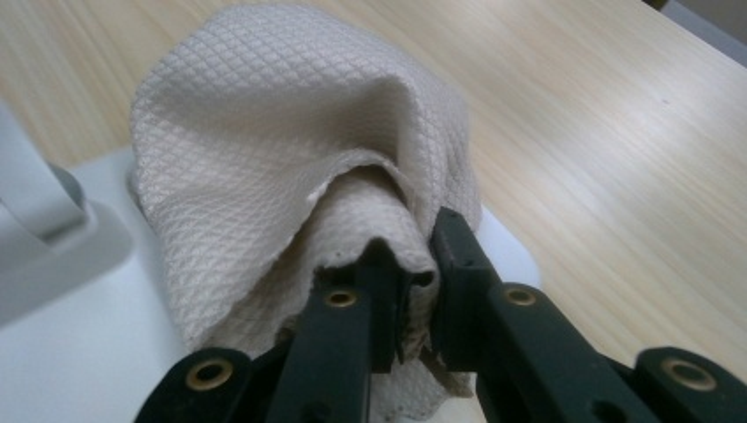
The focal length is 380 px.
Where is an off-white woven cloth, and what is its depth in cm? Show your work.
Pixel: (300, 129)
Edge pixels: (136, 177), (431, 230)
Span in pixels = √((431 - 136)² + (230 - 177)²) = 300 px
Physical span ≈ 7.1 cm
Distance from the camera = focal length × physical span / span in pixels = 380 × 7.1 / 300 = 9.0 cm
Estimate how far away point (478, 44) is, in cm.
22.8
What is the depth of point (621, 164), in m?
0.20
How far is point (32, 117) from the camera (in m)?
0.14
